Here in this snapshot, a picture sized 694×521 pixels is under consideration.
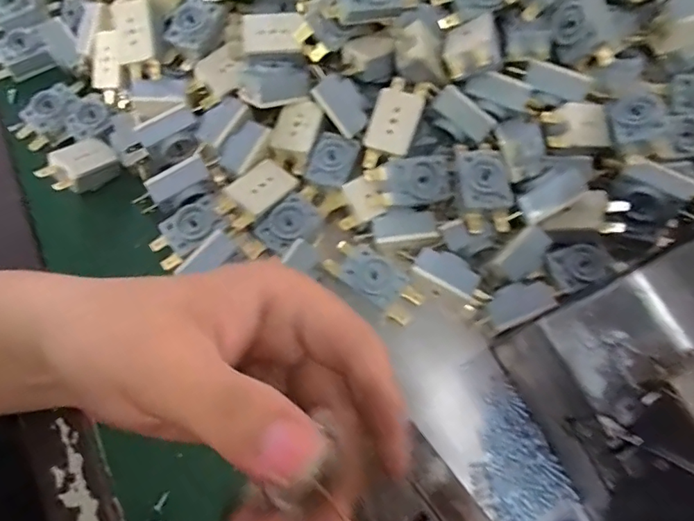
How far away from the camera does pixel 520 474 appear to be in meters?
0.272

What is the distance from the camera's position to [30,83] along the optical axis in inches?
15.27

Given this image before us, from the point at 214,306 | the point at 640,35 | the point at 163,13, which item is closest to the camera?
the point at 214,306

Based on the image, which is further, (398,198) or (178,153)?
(178,153)

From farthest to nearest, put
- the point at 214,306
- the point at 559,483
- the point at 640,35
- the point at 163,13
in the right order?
the point at 163,13, the point at 640,35, the point at 559,483, the point at 214,306

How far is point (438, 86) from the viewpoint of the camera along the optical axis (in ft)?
0.994

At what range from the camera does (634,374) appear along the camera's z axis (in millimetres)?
213

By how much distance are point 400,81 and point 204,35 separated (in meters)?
0.131

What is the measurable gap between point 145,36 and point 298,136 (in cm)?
11.5

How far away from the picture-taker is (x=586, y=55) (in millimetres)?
305

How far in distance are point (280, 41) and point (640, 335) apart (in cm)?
26.2

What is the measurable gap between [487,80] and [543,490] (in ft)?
0.760

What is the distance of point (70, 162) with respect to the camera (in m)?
0.333

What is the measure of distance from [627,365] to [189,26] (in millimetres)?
315

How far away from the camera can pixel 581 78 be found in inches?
11.83

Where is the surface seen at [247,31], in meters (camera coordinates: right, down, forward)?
(-0.062, -0.143, 0.316)

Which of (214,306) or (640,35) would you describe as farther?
(640,35)

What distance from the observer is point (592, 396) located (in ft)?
0.694

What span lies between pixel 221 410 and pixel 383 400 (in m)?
0.051

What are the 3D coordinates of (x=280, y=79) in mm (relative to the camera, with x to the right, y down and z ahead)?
(-40, -110, 307)

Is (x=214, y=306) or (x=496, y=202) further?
(x=496, y=202)

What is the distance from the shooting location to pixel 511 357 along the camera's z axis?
0.265 m

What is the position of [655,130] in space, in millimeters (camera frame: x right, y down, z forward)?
(172, -73, 282)
